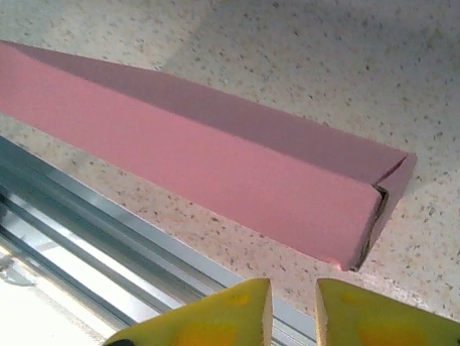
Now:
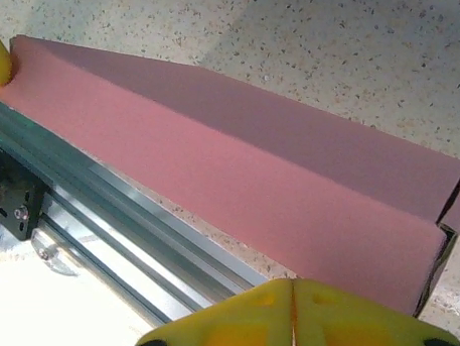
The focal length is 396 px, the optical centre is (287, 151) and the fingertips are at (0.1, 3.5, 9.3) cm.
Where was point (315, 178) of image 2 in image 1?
[274, 151]
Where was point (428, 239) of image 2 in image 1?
[365, 199]
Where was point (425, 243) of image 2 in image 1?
[363, 203]
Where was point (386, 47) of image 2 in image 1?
[334, 53]
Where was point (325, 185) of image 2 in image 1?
[283, 156]
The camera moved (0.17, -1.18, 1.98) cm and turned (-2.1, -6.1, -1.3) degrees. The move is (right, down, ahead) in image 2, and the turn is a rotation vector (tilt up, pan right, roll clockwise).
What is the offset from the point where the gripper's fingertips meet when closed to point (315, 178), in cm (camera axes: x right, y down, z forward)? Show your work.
Same point in image 1: (274, 151)
Lens distortion: small
Without the rotation = (274, 151) rotated by (2.1, 6.1, 1.3) degrees = (316, 137)
Shift in y = 137 - 178 = -41 px
Pixels from centre = 137 - 151 = -14 px
Depth = (focal length * move down - pixels from centre * move ahead) / shift = (396 * (-1.18) - (-14) * 1.98) / (-41) = (-467.28 - (-27.72)) / (-41) = -439.56 / (-41) = 10.7 cm
Right of the camera = (x - centre x) * depth / focal length = (315 - 287) * 10.7 / 396 = 0.8 cm
Down from the camera = (y - centre y) * depth / focal length = (178 - 151) * 10.7 / 396 = 0.7 cm
From the fingertips = (right, down, depth) - fingertips = (0.8, 0.7, 10.7) - (0.1, 3.5, 9.3) = (0.7, -2.8, 1.4) cm
Between the fingers? no
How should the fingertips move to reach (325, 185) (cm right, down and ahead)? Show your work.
Same point in image 1: (283, 156)
Lens distortion: small
Without the rotation = (283, 156) rotated by (2.1, 6.1, 1.3) degrees = (325, 142)
Shift in y = 142 - 185 = -43 px
Pixels from centre = 142 - 151 = -9 px
Depth = (focal length * move down - pixels from centre * move ahead) / shift = (396 * (-1.18) - (-9) * 1.98) / (-43) = (-467.28 - (-17.82)) / (-43) = -449.46 / (-43) = 10.5 cm
Right of the camera = (x - centre x) * depth / focal length = (325 - 287) * 10.5 / 396 = 1.0 cm
Down from the camera = (y - centre y) * depth / focal length = (185 - 151) * 10.5 / 396 = 0.9 cm
From the fingertips = (right, down, depth) - fingertips = (1.0, 0.9, 10.5) - (0.1, 3.5, 9.3) = (0.9, -2.6, 1.2) cm
Between the fingers? no
